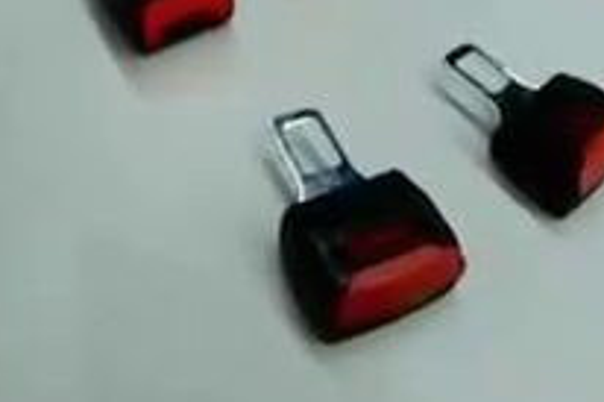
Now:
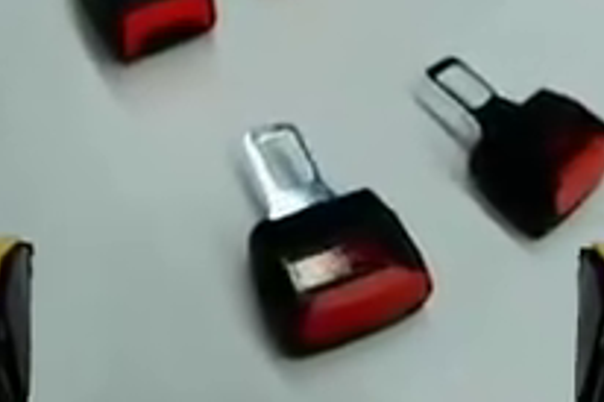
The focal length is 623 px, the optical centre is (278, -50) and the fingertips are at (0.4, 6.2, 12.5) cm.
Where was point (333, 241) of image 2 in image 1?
[367, 224]
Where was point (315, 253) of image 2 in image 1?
[348, 236]
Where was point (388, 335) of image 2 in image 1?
[421, 317]
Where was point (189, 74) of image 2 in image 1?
[208, 64]
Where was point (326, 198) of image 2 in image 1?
[356, 181]
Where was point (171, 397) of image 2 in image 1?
[204, 385]
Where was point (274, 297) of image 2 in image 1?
[307, 281]
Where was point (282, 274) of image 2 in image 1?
[317, 257]
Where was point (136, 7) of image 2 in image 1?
out of view
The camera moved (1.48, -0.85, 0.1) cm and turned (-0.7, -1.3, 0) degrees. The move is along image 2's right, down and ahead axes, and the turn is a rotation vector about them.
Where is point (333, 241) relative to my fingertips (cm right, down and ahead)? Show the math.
Match in image 1: (367, 224)
Lens distortion: large, but it has little effect on this depth
With the camera's turn undone = (367, 224) rotated by (0.7, 1.3, 0) degrees = (381, 216)
Parallax in x = 381 − 333 = 48 px
Pixels from centre = 381 − 278 = 103 px
Depth = (focal length × move right − pixels from centre × move ahead) ÷ parallax = (623 × 1.48 − 103 × 0.1) ÷ 48 = (922.04 − 10.3) ÷ 48 = 911.74 ÷ 48 = 19.0 cm
Right of the camera ≈ 1.8 cm
Down from the camera ≈ 9.7 cm
Offset = (right, down, depth) − fingertips = (1.8, 9.7, 19.0) − (0.4, 6.2, 12.5) = (1.4, 3.5, 6.5) cm
Between the fingers? no
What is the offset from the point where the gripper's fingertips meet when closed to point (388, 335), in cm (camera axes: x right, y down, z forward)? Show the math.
Match in image 1: (421, 317)
Lens distortion: too large to triangulate
Depth ≈ 18.3 cm
Right of the camera ≈ 3.8 cm
Down from the camera ≈ 13.3 cm
Offset = (right, down, depth) − fingertips = (3.8, 13.3, 18.3) − (0.4, 6.2, 12.5) = (3.4, 7.1, 5.8) cm
Between the fingers? no
